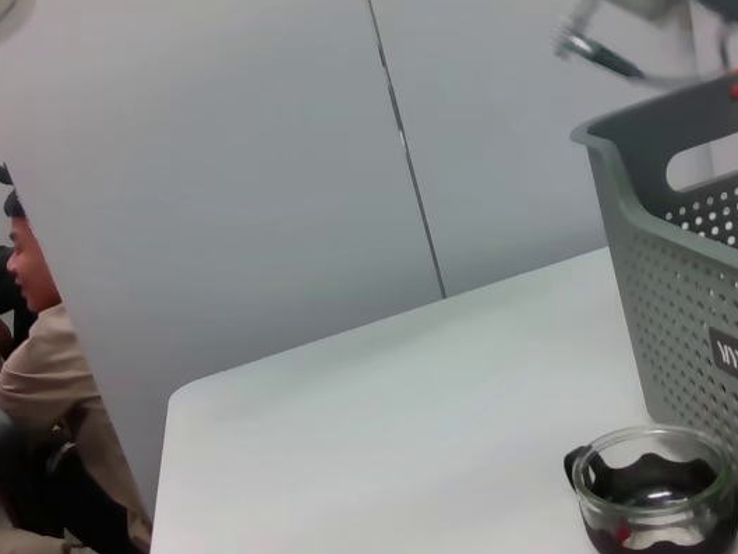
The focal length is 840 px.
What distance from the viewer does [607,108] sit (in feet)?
2.859

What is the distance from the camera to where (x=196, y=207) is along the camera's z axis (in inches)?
34.37

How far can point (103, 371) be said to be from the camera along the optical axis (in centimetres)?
91.4

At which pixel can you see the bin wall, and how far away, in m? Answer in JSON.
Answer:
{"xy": [726, 303], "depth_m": 0.393}

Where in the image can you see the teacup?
(656, 500)

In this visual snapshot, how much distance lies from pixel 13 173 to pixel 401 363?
43.9 cm

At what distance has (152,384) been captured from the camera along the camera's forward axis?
0.924 meters

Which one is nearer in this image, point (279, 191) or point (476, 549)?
point (476, 549)

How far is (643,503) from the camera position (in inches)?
18.38

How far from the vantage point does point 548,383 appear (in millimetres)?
633

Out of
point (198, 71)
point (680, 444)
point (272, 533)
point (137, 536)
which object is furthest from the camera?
point (137, 536)

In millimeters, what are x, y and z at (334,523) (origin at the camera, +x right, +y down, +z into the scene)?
(-22, 157, 542)

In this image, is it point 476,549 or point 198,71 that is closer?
point 476,549

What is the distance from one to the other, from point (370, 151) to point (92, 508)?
0.957 meters

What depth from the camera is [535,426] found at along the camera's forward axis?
58.5 cm

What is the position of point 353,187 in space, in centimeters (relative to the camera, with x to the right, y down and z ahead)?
(-1.6, -9.4, 88.2)

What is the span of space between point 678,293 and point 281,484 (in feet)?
1.010

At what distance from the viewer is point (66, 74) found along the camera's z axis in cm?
82.5

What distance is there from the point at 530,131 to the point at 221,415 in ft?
1.395
